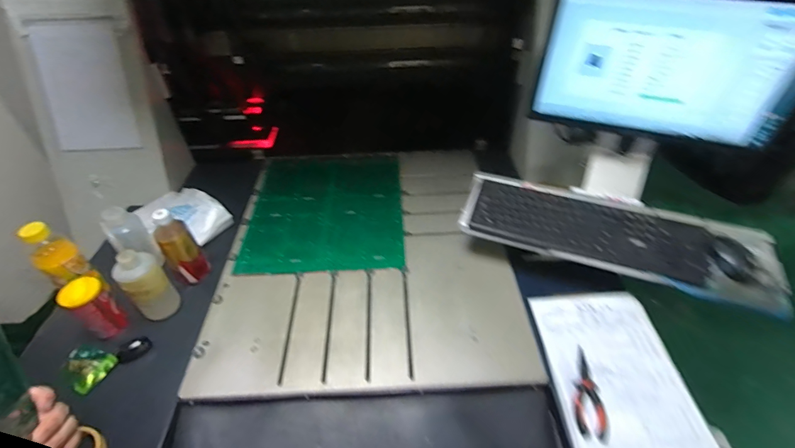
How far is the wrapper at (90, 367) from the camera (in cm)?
72.7
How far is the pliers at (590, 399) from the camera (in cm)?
66.8
